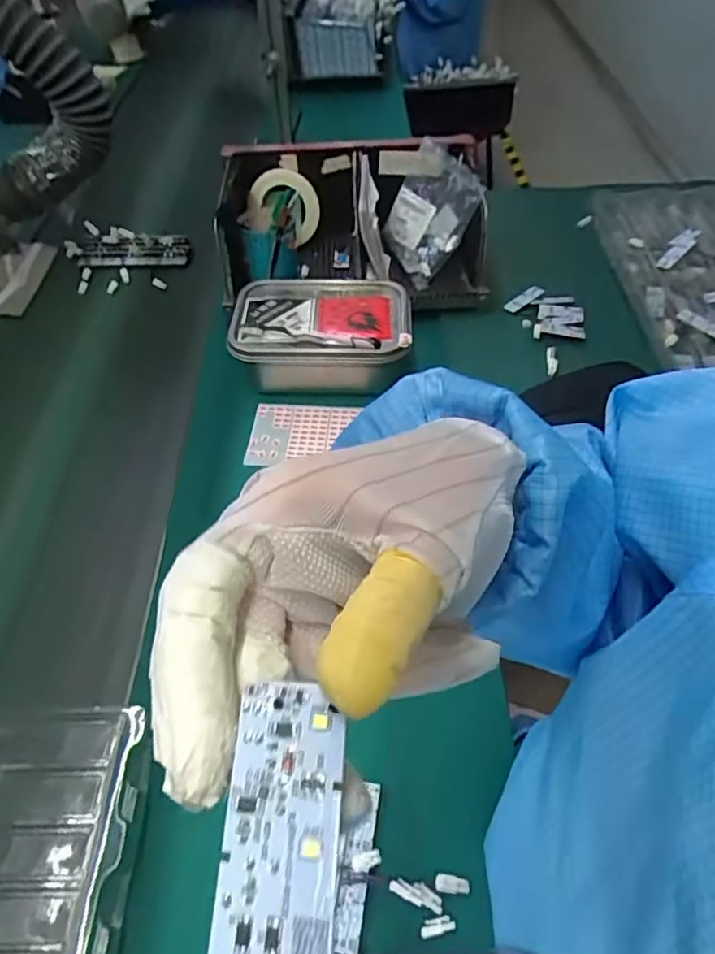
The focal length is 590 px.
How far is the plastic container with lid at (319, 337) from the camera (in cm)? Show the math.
Edges: (226, 336), (412, 340)
Physical size ≈ 26.1 cm
Size in pixels = sqrt((412 - 226)^2 + (340 - 336)^2) = 186 px
Distance from the camera = focal length * physical size / size in pixels = 590 * 26.1 / 186 = 82.8 cm
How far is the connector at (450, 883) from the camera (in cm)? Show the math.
Edges: (434, 882), (470, 887)
Physical size ≈ 2.9 cm
Size in pixels = sqrt((470 - 434)^2 + (887 - 882)^2) = 36 px
Distance from the camera = focal length * physical size / size in pixels = 590 * 2.9 / 36 = 47.5 cm
